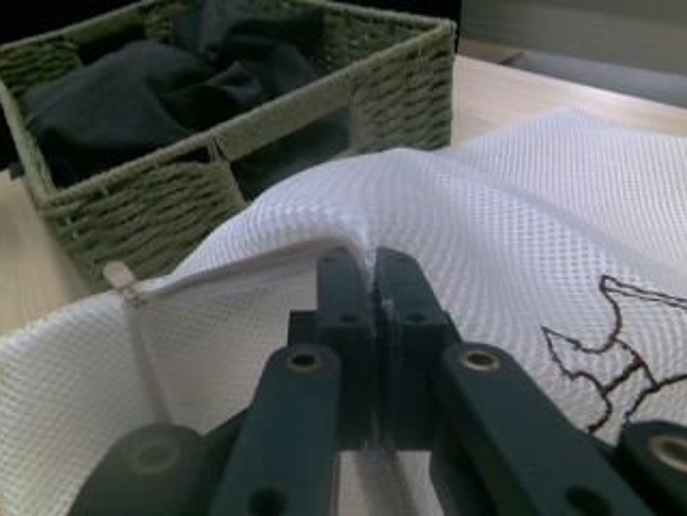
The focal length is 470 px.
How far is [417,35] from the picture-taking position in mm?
316

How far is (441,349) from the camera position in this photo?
0.079 metres

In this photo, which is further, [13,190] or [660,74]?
[660,74]

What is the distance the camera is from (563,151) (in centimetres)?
33.7

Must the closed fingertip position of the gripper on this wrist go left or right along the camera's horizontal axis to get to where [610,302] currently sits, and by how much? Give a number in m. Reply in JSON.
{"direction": "right", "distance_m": 0.101}

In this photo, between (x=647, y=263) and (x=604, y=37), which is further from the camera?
(x=604, y=37)

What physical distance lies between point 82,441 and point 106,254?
0.401 feet

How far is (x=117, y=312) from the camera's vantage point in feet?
0.450

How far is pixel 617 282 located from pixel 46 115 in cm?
37.3

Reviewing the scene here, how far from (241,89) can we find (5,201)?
0.300 meters

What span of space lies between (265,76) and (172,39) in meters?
0.140

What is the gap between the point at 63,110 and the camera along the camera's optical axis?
32.7 centimetres

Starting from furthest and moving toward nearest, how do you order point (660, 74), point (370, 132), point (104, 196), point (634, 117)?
point (660, 74)
point (634, 117)
point (370, 132)
point (104, 196)

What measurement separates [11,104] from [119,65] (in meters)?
0.081

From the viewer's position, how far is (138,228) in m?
0.229

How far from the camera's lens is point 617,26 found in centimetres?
135.4

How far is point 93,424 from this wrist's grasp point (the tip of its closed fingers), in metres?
0.086

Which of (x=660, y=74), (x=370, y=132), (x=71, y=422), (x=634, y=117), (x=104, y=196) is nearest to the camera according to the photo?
(x=71, y=422)

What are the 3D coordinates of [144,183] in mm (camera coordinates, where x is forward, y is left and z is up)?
(220, 96, 36)

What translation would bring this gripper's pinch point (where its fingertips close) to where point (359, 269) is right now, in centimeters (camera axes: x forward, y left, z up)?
(-0.6, 0.0, 0.4)

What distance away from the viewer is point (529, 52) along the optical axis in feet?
5.026

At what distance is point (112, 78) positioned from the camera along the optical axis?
12.90 inches

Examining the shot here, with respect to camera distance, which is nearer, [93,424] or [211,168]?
[93,424]

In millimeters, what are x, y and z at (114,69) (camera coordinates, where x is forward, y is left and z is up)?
(330, 167, 137)

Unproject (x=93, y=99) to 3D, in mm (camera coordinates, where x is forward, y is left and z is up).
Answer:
(325, 180, 114)

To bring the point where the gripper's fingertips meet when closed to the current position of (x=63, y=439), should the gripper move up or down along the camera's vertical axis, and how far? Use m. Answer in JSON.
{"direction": "down", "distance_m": 0.043}

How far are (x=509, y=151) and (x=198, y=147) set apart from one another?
22.6 centimetres
